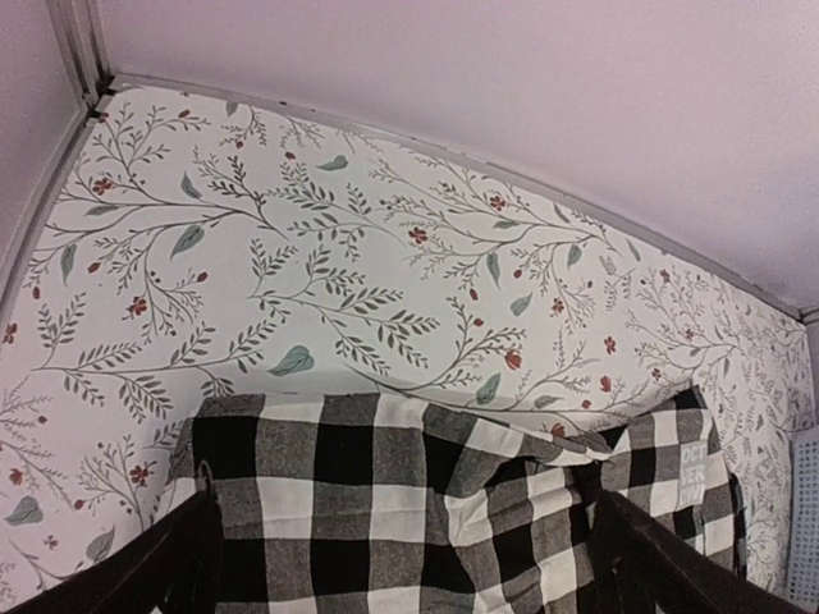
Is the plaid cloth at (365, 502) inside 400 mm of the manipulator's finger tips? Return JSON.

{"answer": true}

